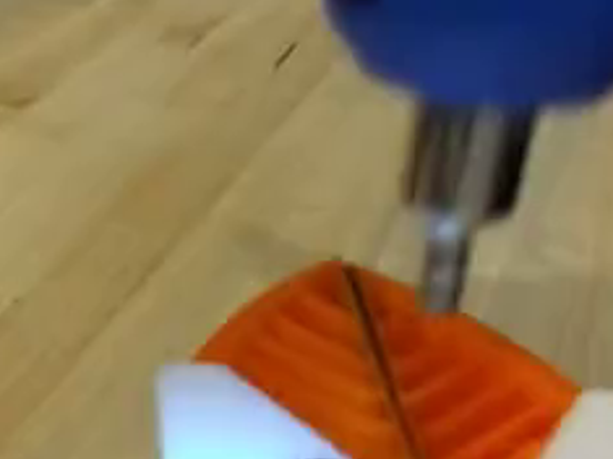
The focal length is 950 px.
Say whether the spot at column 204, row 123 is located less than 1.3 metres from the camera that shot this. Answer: yes
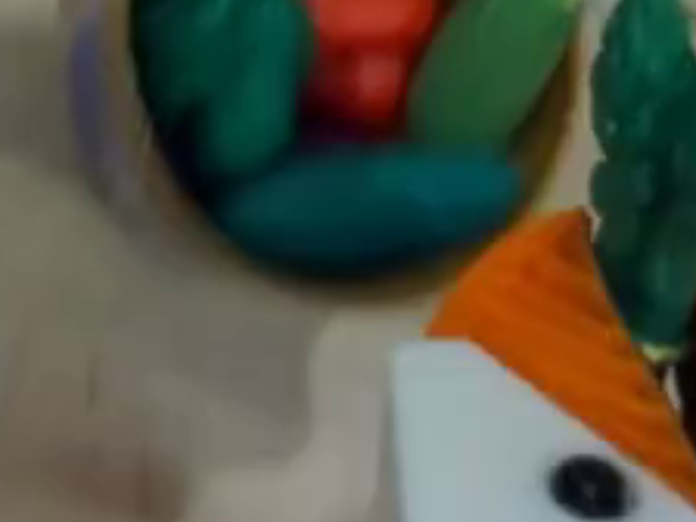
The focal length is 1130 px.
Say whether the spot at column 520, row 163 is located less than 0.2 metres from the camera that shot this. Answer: no
